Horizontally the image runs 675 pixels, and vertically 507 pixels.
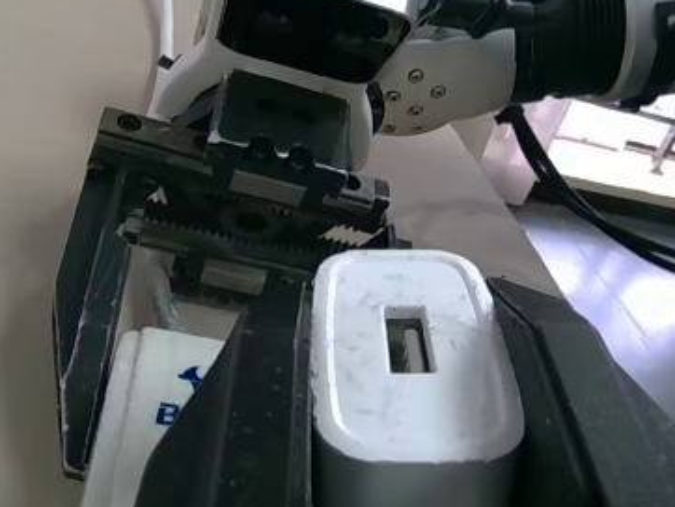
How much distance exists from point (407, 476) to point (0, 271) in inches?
6.85

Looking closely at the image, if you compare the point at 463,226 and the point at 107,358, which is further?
the point at 463,226

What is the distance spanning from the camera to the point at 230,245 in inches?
7.71

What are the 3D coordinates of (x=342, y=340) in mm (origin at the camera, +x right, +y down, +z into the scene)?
(0, 10, 82)

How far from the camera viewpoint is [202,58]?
7.36 inches

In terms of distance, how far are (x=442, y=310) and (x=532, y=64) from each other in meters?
0.20

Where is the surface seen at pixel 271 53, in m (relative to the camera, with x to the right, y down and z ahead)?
(-0.016, -0.048, 0.174)

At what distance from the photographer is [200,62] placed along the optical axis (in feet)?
0.62

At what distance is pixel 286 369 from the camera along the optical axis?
0.243ft

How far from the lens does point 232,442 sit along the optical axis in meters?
0.06

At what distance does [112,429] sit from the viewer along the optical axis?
13.4 centimetres

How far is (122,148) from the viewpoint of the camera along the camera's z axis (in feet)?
0.56

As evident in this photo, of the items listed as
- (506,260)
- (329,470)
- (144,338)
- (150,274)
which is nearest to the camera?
(329,470)

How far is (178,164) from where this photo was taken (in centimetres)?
17.4

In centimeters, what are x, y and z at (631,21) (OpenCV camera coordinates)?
(10.3, -8.2, 25.8)

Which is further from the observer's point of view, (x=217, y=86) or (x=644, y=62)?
(x=644, y=62)

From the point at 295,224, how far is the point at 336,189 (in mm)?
16

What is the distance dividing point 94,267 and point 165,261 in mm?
41

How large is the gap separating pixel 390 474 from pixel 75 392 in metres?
0.10

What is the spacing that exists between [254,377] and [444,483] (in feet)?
0.07

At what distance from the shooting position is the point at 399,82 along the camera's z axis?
0.865 feet

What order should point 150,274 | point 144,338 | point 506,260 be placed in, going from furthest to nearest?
point 506,260 → point 150,274 → point 144,338

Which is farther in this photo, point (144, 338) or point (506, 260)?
point (506, 260)
